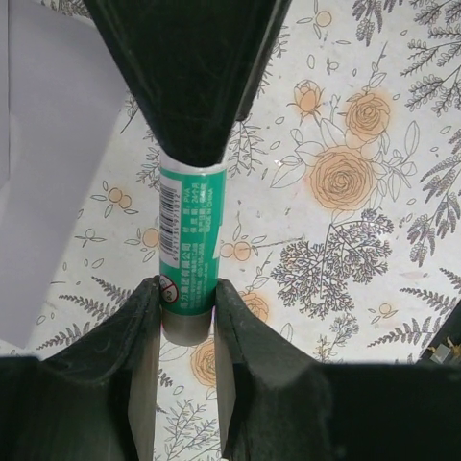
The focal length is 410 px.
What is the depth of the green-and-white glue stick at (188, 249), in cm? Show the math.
True span: about 1.7 cm
Edges: (161, 249), (217, 250)
Span in pixels = sqrt((217 - 161)^2 + (250 - 249)^2) = 56 px
Distance from the camera = focal length * true span / span in pixels = 410 * 1.7 / 56 = 12.4 cm
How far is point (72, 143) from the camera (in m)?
0.272
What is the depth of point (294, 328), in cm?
27.9
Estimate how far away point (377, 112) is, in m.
0.255
